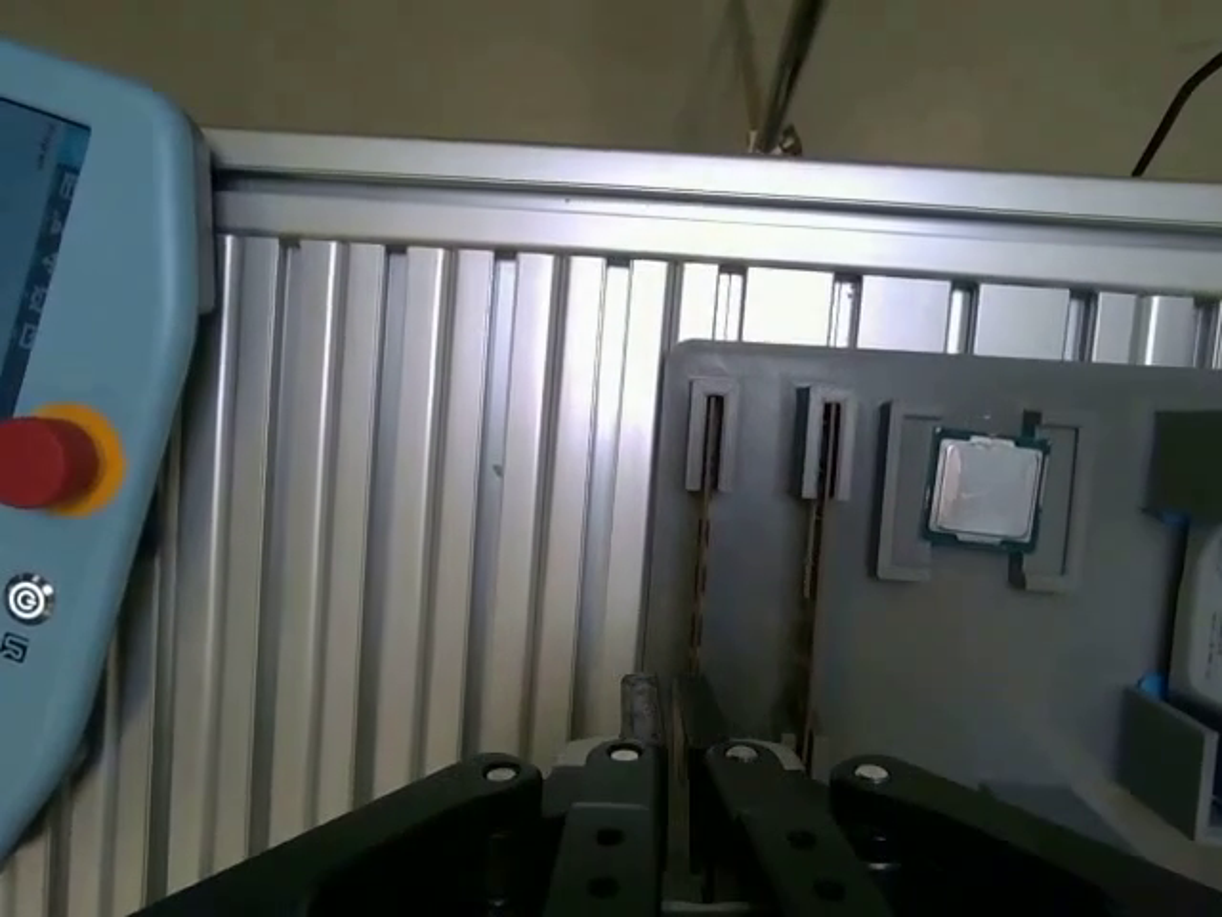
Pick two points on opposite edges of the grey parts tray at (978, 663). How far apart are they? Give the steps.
Actual size ≈ 17.0 cm
Opposite edges: (654, 547), (1168, 582)
Apparent size = √((1168 - 654)² + (582 - 547)²) = 515 px
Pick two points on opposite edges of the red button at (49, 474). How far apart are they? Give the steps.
Actual size ≈ 2.6 cm
Opposite edges: (49, 419), (49, 505)
Apparent size = 505 - 419 = 86 px
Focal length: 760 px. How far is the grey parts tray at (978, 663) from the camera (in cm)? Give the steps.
Distance from the camera = focal length · actual size / apparent size = 760 · 17.0 / 515 = 25.1 cm
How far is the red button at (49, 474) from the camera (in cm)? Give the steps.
Distance from the camera = focal length · actual size / apparent size = 760 · 2.6 / 86 = 23.0 cm
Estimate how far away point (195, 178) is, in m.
0.247
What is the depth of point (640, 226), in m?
0.260
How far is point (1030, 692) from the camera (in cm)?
25.2
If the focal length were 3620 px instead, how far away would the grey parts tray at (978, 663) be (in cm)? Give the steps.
Distance from the camera = focal length · actual size / apparent size = 3620 · 17.0 / 515 = 119.5 cm
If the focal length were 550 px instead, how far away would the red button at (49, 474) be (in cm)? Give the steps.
Distance from the camera = focal length · actual size / apparent size = 550 · 2.6 / 86 = 16.6 cm
